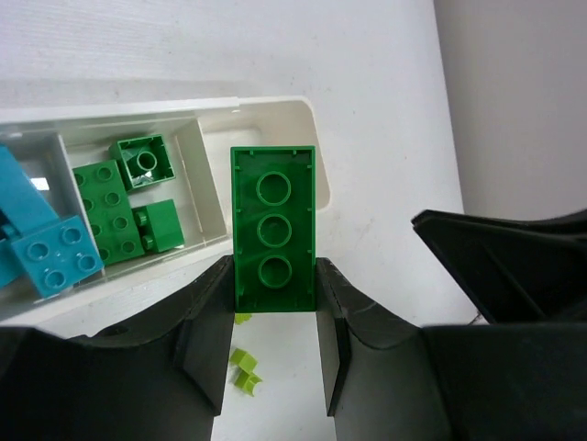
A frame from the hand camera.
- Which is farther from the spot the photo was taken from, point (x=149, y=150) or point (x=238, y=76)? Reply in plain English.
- Out of point (x=149, y=150) and point (x=238, y=76), the one further from the camera is point (x=238, y=76).
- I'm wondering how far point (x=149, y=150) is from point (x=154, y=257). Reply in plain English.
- Measured in 3D, the distance from point (x=154, y=257) to point (x=149, y=150) is 7.6 cm.
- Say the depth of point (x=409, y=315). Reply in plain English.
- The depth of point (x=409, y=315) is 50.6 cm.
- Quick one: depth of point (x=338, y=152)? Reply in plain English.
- Point (x=338, y=152) is at a depth of 41.5 cm.
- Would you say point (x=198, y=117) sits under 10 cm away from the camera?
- no
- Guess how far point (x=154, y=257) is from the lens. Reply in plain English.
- Measured from the camera, point (x=154, y=257) is 22.9 cm away.
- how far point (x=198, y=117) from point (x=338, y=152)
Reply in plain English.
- The 3D distance between point (x=198, y=117) and point (x=338, y=152) comes to 20.6 cm.
